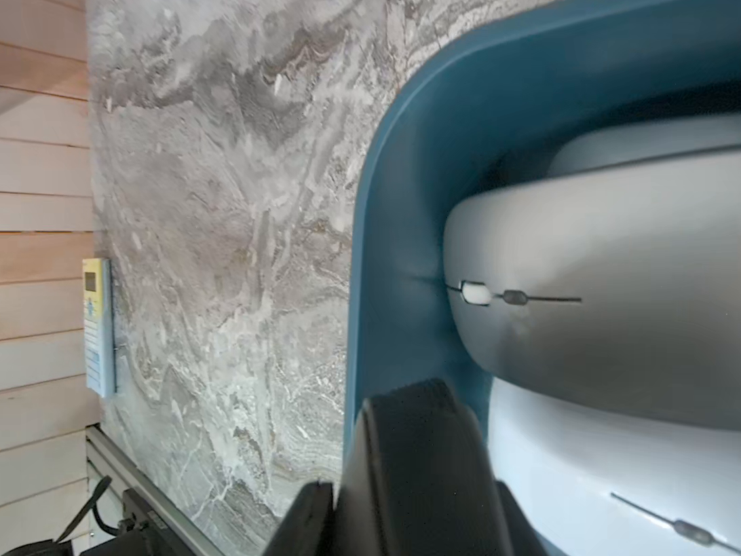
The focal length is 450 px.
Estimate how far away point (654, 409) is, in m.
0.105
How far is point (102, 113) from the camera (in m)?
0.567
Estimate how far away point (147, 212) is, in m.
0.465
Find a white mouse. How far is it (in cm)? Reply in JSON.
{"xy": [689, 289], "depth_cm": 9.6}
